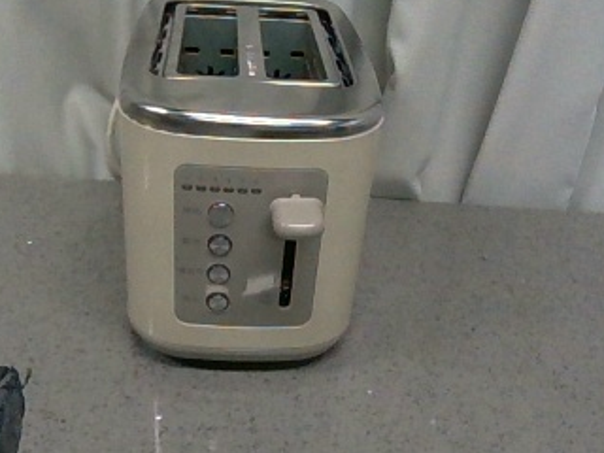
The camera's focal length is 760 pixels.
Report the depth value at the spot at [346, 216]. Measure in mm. approx. 435 mm
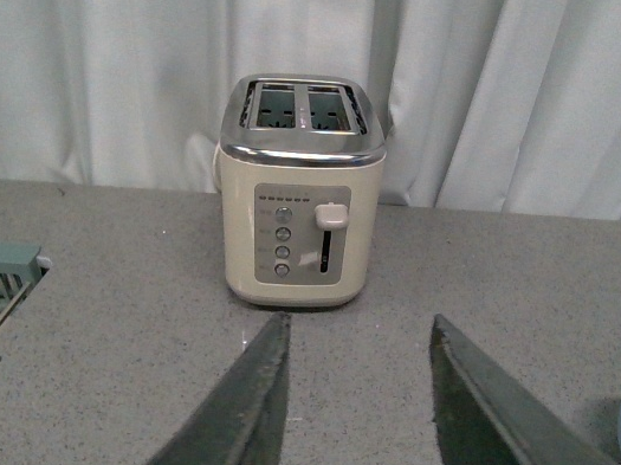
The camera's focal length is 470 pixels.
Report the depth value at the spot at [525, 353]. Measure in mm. approx. 474 mm
